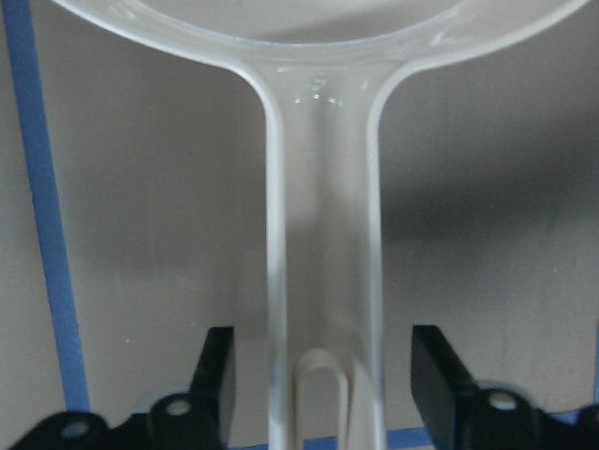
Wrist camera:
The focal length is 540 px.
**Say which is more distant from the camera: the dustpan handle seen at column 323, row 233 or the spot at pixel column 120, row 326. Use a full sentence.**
Of the dustpan handle seen at column 323, row 233 and the spot at pixel column 120, row 326, the more remote from the camera is the spot at pixel column 120, row 326.

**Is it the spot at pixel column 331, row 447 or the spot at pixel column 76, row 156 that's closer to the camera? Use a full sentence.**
Comparing how far the spot at pixel column 331, row 447 and the spot at pixel column 76, row 156 are from the camera, the nearer is the spot at pixel column 76, row 156.

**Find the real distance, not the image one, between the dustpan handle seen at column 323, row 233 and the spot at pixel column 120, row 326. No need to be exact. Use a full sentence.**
The real-world distance between the dustpan handle seen at column 323, row 233 and the spot at pixel column 120, row 326 is approximately 11 cm.

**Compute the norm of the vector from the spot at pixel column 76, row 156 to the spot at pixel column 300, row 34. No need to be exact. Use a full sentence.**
The real-world distance between the spot at pixel column 76, row 156 and the spot at pixel column 300, row 34 is approximately 10 cm.

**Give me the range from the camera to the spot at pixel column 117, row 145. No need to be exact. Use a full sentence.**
The spot at pixel column 117, row 145 appears at a camera distance of 21 cm.

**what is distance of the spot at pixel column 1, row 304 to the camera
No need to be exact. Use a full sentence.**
The depth of the spot at pixel column 1, row 304 is 21 cm.

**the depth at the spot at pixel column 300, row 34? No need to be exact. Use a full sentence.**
In camera coordinates, the spot at pixel column 300, row 34 has a depth of 20 cm.

